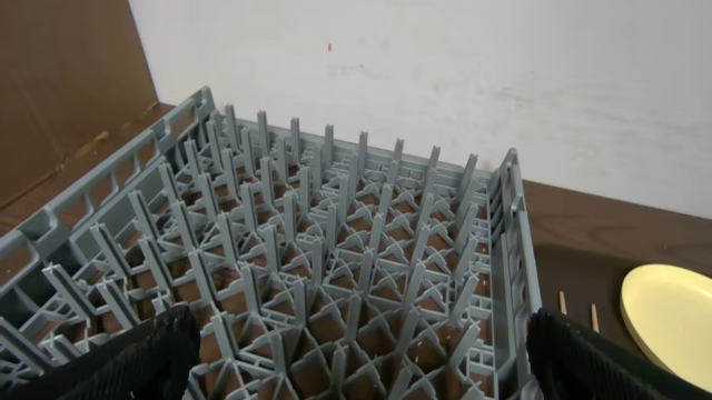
Operator: What's the approach-axis offset to the square grey plastic dish rack at [339, 250] from the fingertips?
Robot: 12.2in
Operator: Which way to the square grey plastic dish rack at [339, 250] from the tool tip, left or right?
Robot: left
